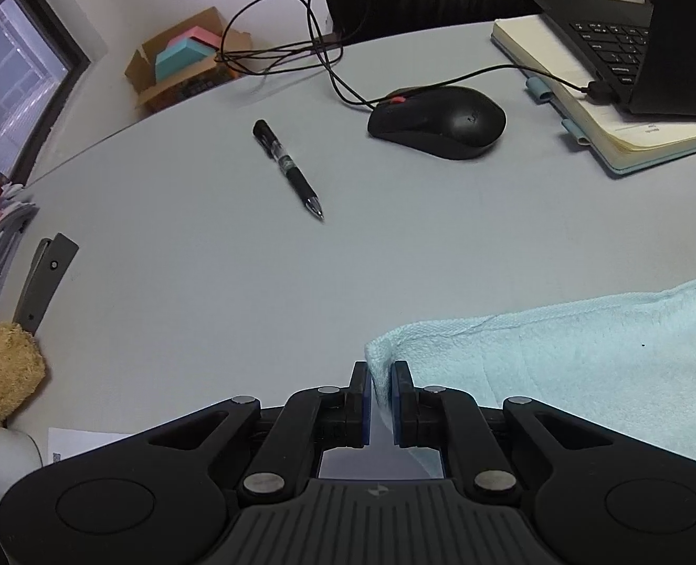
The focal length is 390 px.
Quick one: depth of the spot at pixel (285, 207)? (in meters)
0.298 m
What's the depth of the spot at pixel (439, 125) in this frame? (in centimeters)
26.3 cm
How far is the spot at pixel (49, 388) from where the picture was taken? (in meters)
0.300 m
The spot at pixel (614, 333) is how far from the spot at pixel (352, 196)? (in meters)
0.199 m
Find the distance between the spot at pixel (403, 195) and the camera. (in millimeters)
273 mm
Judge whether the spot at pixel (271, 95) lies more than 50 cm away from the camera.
nope
